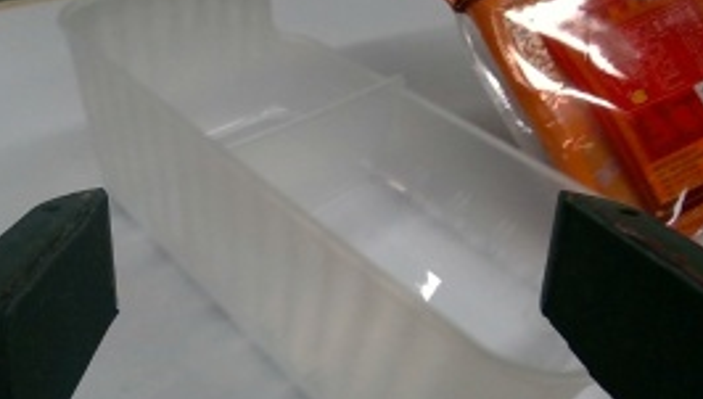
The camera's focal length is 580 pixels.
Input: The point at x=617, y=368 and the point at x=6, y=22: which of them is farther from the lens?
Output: The point at x=6, y=22.
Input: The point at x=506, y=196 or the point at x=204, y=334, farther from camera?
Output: The point at x=506, y=196.
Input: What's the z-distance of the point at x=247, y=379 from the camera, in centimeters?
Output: 21.8 cm.
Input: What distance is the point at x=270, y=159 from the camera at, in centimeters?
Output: 24.8 cm.
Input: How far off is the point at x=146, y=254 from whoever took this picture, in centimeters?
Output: 25.4 cm.
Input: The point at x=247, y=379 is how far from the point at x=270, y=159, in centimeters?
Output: 9.2 cm.
